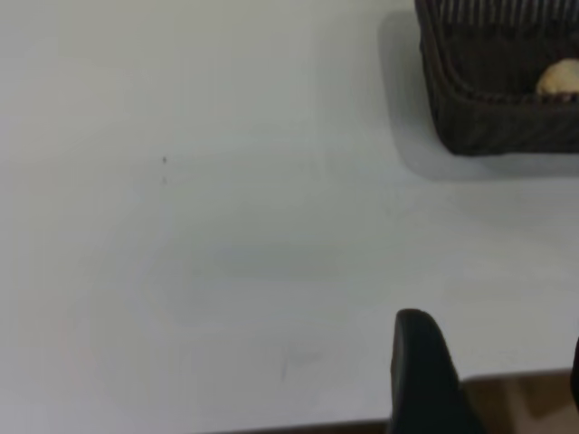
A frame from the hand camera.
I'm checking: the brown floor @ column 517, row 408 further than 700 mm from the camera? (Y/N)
N.
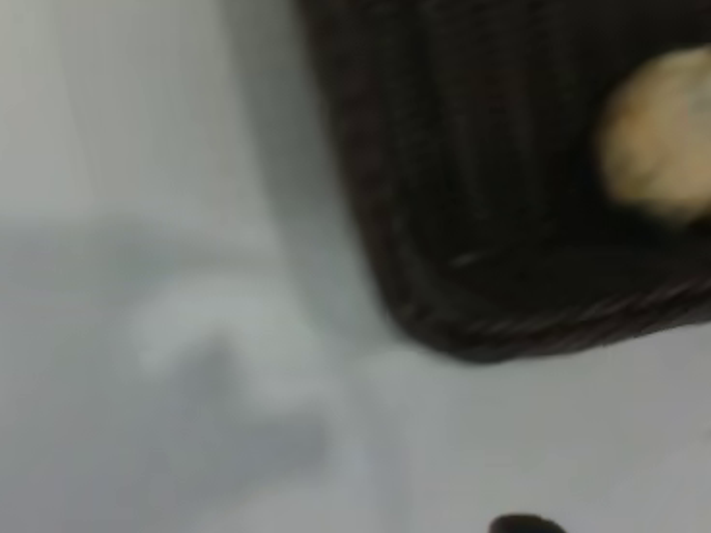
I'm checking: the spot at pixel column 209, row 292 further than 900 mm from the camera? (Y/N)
N.
